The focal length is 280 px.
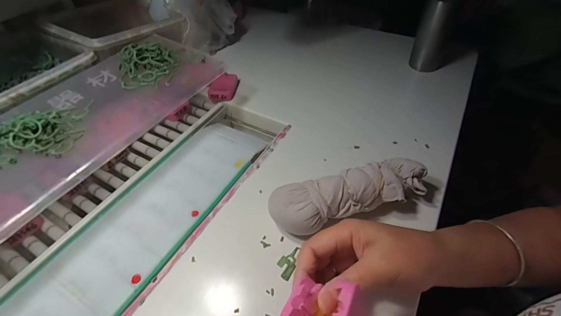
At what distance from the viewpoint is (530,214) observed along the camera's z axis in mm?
320

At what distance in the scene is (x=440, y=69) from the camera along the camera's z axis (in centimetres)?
61.8

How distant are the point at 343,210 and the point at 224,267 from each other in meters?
0.15

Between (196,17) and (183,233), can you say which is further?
(196,17)

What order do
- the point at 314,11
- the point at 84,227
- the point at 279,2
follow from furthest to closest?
1. the point at 279,2
2. the point at 314,11
3. the point at 84,227

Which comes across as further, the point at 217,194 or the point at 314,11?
the point at 314,11

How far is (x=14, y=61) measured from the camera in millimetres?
494

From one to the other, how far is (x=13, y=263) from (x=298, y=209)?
349mm

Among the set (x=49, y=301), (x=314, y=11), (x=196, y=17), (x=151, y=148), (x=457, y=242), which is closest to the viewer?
(x=457, y=242)

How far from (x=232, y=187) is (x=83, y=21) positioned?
489 millimetres

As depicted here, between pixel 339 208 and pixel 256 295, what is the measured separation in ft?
0.44

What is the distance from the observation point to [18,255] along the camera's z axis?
35.0cm

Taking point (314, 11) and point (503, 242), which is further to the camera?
point (314, 11)

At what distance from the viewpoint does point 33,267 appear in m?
0.34

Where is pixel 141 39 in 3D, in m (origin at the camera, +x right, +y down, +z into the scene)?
(-0.239, -0.204, 0.490)

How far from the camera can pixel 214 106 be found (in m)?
0.53

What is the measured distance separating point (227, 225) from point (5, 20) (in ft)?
1.74

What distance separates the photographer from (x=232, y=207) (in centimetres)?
38.4

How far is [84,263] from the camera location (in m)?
0.33

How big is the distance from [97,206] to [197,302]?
0.21 meters

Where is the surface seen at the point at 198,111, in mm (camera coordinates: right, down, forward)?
(-153, -86, 533)

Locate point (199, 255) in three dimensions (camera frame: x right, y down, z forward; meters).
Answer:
(-0.097, 0.117, 0.341)

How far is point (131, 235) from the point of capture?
34.9 cm
